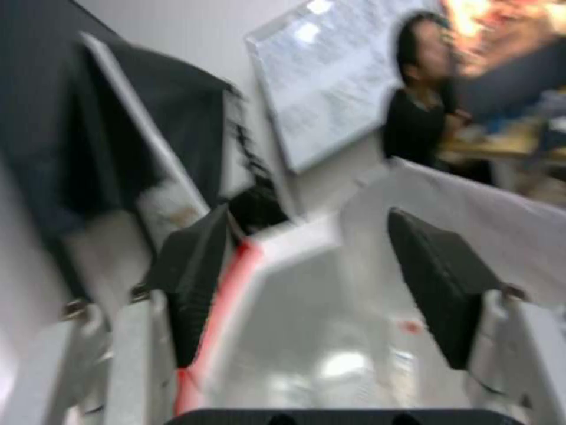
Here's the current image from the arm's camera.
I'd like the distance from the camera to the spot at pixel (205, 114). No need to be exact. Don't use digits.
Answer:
forty-six inches
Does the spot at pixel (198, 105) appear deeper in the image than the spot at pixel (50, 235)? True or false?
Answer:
true
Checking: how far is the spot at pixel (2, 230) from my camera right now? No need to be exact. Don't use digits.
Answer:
twenty-six inches
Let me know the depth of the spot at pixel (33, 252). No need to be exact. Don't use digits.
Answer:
twenty-eight inches
